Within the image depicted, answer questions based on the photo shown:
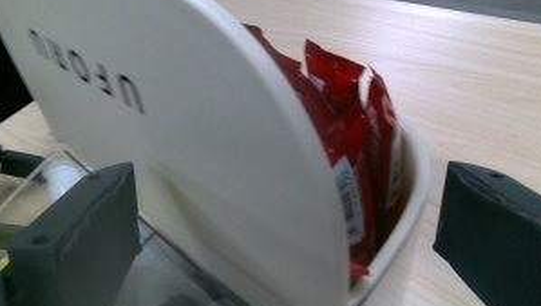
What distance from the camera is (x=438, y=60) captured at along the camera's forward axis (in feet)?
1.18

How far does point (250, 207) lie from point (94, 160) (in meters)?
0.09

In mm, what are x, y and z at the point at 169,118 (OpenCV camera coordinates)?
(-23, -8, 86)

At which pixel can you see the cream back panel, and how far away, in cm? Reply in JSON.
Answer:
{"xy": [169, 124], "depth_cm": 8.8}

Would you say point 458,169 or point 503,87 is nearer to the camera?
point 458,169

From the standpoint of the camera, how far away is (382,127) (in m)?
0.11

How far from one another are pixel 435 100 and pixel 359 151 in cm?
24.5

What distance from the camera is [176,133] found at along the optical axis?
8.8 centimetres

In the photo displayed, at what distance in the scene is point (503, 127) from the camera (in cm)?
29.6

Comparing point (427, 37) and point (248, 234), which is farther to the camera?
point (427, 37)

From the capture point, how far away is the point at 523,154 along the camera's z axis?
27.7 centimetres

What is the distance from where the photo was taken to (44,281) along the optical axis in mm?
59

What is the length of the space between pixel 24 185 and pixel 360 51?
0.34 metres

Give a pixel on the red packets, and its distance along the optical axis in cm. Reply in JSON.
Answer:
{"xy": [350, 133], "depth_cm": 11.0}

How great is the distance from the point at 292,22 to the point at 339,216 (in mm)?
422

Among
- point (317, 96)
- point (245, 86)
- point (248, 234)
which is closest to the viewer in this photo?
point (245, 86)

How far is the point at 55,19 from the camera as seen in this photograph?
0.10m

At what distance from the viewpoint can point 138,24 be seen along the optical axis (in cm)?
7.5

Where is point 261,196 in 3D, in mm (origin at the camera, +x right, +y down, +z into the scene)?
(-2, 9, 77)
